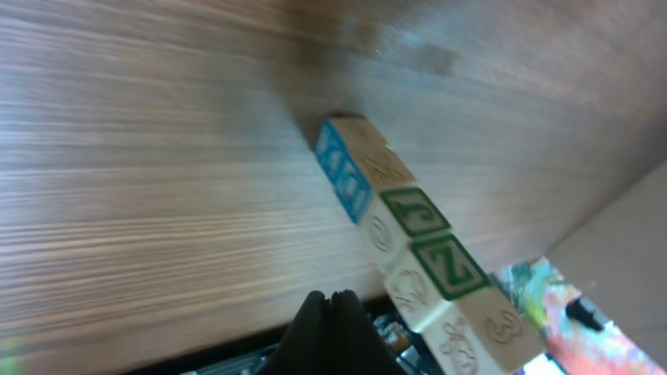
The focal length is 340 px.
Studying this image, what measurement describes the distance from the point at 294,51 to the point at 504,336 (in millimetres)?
153

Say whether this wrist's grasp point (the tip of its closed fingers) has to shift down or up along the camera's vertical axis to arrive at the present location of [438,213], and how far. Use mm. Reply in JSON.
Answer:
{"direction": "up", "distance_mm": 21}

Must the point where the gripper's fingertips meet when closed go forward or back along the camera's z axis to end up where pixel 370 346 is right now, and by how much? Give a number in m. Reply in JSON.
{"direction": "back", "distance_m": 0.033}

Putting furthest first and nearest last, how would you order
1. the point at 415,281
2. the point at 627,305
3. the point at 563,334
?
1. the point at 563,334
2. the point at 627,305
3. the point at 415,281

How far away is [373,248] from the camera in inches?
6.79

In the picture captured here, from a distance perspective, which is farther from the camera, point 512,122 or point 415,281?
point 512,122

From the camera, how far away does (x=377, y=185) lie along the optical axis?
0.552 ft

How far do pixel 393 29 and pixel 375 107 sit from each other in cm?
4.8

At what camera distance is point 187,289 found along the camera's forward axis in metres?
0.264

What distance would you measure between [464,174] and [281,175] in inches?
7.70

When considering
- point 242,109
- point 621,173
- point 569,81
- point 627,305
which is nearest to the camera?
point 242,109

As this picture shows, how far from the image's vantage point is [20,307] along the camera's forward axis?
20.2 cm

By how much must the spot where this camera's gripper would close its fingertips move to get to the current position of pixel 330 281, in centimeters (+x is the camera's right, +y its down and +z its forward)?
(-0.3, 7.1, 28.3)

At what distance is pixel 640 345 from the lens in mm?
751

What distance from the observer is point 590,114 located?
1.171ft

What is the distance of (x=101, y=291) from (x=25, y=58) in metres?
0.162

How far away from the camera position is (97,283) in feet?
0.709

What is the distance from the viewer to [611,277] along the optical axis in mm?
772

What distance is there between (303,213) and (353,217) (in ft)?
0.268

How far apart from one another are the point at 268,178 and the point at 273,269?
0.385 feet

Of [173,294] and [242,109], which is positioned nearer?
[242,109]

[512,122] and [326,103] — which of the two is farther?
[512,122]

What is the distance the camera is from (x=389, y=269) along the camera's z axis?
0.163m

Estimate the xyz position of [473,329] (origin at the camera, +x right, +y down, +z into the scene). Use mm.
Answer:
(54, 55, 130)

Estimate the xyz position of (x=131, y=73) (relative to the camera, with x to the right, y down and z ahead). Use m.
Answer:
(-0.082, -0.047, 0.136)

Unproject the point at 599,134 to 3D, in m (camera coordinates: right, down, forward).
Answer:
(0.330, -0.066, 0.415)

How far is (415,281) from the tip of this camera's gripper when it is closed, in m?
0.064
